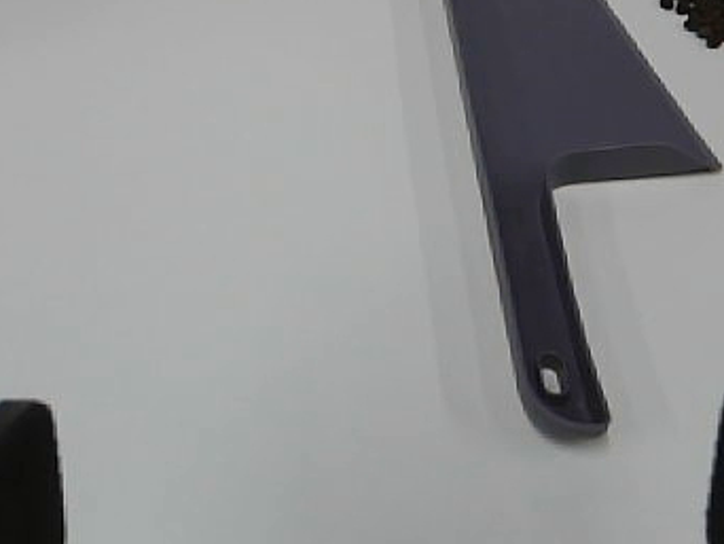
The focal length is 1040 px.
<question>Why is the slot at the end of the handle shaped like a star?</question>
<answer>The slot at the end of the handle is not star-shaped; it is an elongated oval.</answer>
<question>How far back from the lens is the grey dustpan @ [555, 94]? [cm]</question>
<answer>53 cm.</answer>
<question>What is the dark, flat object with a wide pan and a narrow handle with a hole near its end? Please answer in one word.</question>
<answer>Dustpan</answer>
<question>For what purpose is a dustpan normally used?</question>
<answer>It is normally used to collect dirt and debris that has been swept up.</answer>
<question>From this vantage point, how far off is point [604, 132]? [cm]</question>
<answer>51 cm.</answer>
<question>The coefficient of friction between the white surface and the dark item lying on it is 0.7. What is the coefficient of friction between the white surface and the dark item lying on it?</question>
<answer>The coefficient of friction between them is 0.7.</answer>
